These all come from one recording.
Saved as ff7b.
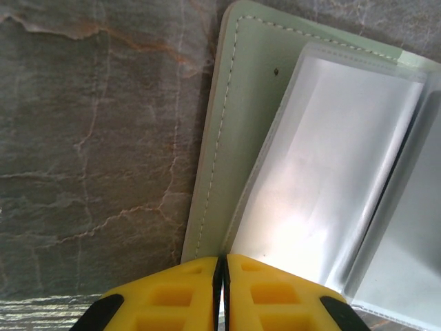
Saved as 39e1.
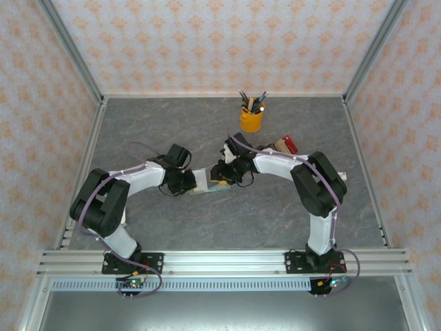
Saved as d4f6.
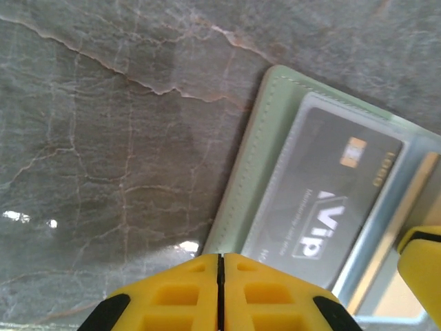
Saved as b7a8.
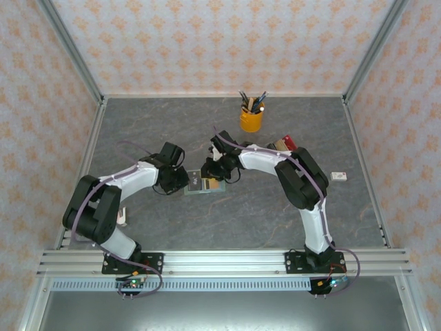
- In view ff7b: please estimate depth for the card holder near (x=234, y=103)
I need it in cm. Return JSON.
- {"value_cm": 7.4}
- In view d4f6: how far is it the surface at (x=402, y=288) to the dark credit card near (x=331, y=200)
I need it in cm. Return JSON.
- {"value_cm": 8.0}
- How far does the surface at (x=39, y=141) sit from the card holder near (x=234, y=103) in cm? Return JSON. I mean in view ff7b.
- {"value_cm": 4.8}
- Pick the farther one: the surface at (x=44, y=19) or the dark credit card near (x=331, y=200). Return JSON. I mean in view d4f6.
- {"value": "dark credit card near (x=331, y=200)"}
